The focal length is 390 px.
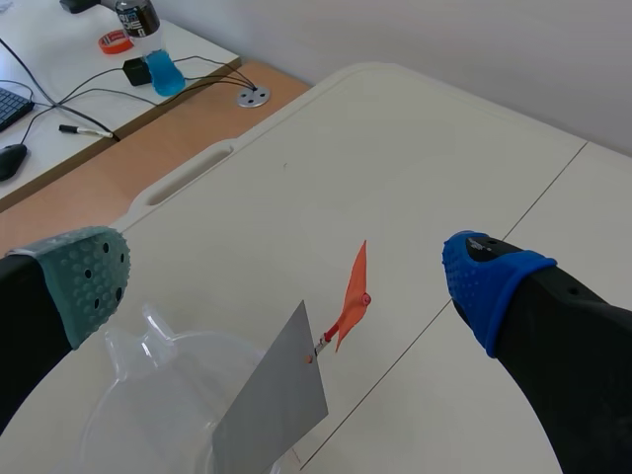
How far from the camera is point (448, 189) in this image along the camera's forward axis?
13.68 inches

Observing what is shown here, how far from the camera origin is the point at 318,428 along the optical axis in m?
0.245

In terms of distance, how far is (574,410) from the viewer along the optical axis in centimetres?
7.1

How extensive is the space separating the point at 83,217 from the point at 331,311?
0.596 metres

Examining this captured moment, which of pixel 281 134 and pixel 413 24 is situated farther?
pixel 413 24

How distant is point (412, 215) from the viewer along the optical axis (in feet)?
1.099

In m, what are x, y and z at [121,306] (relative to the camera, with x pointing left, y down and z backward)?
(0.162, 0.059, -0.312)

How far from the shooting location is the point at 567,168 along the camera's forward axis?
345 millimetres

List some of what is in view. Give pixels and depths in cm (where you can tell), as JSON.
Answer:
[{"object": "plate", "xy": [276, 395], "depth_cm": 16.3}, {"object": "orange handle", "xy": [350, 301]}]

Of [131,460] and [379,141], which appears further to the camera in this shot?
[379,141]

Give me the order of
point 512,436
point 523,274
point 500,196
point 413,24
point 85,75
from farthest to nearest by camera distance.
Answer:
point 85,75
point 413,24
point 500,196
point 512,436
point 523,274

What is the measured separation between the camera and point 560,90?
47.7 centimetres

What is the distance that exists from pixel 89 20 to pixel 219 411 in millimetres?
1333

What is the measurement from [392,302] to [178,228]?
203 mm

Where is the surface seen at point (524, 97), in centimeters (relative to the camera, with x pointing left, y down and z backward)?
(-27.4, -18.5, -51.5)

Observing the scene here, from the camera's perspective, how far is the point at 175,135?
0.794 metres

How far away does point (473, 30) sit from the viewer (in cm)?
50.7

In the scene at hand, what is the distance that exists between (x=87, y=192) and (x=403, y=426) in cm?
71.9
